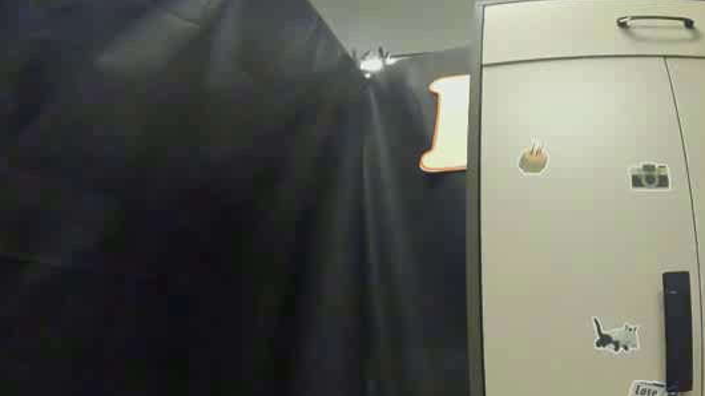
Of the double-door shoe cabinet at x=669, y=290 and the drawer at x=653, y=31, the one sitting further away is the drawer.
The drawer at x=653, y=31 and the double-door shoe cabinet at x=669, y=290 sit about 41.5cm from each other.
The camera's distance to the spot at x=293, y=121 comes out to 83.8cm.
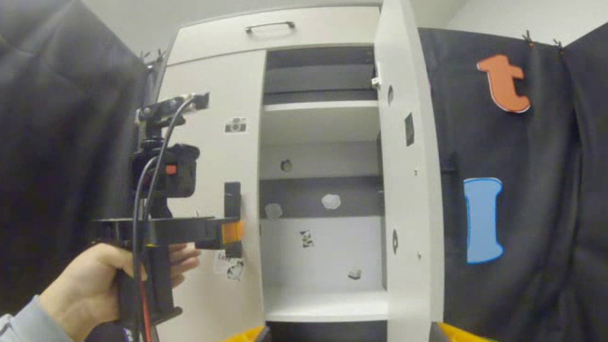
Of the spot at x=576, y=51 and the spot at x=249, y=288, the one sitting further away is the spot at x=576, y=51.
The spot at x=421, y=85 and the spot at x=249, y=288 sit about 44.1cm from each other.
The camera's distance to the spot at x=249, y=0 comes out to 194.3cm.
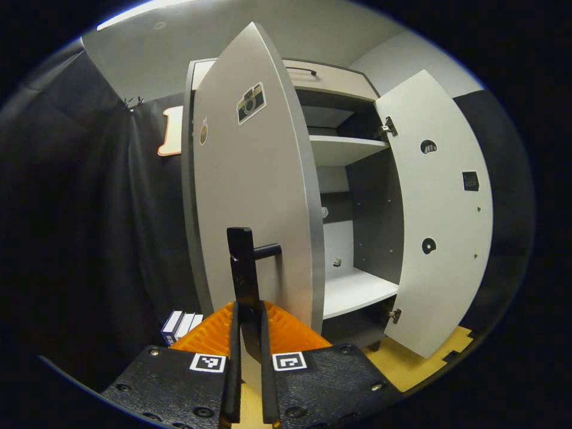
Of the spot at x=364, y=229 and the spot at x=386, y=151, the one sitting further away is the spot at x=364, y=229.
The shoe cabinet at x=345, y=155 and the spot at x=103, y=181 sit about 82.2cm from each other.
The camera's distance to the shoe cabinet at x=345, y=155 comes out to 53.1cm.
